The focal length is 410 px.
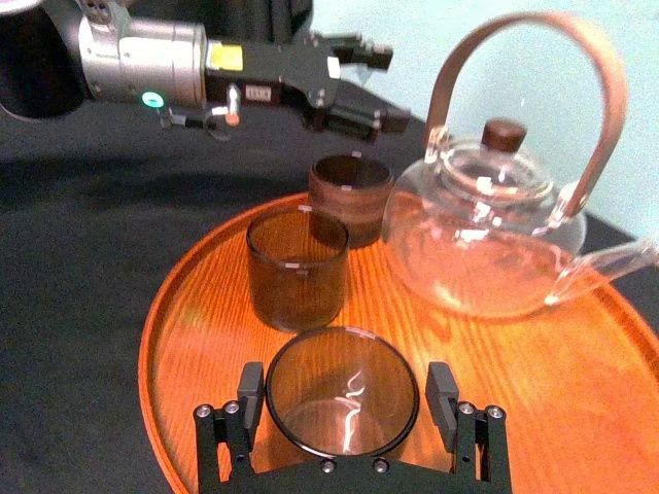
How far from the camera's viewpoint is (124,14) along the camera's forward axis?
274 mm

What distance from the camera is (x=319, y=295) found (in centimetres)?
26.3

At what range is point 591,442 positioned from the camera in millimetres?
223

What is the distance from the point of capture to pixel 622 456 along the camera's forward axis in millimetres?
218

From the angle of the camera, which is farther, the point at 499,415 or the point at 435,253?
the point at 435,253

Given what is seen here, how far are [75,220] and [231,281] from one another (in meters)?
0.18

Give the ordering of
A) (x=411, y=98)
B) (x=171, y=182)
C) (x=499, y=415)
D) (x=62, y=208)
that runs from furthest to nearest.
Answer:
(x=411, y=98), (x=171, y=182), (x=62, y=208), (x=499, y=415)

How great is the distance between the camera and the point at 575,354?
0.894 ft

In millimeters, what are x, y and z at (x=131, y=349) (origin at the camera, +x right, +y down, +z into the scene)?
(-129, 62, 260)

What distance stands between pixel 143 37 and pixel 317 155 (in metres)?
0.26

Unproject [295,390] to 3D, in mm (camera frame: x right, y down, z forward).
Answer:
(-17, 64, 189)

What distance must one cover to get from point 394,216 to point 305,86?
4.59 inches

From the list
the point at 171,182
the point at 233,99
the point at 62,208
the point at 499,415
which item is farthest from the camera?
the point at 171,182

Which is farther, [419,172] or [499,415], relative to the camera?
[419,172]

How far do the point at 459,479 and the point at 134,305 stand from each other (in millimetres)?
248

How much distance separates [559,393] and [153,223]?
34.8 cm

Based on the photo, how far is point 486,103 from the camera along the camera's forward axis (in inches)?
21.32

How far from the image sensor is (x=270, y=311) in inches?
10.58

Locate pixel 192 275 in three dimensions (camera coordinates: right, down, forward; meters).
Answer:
(-0.108, 0.017, 0.313)

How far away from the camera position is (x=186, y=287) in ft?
0.99

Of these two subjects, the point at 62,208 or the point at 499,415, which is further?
the point at 62,208

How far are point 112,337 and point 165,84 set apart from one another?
17.9cm

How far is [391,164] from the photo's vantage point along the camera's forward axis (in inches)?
19.83
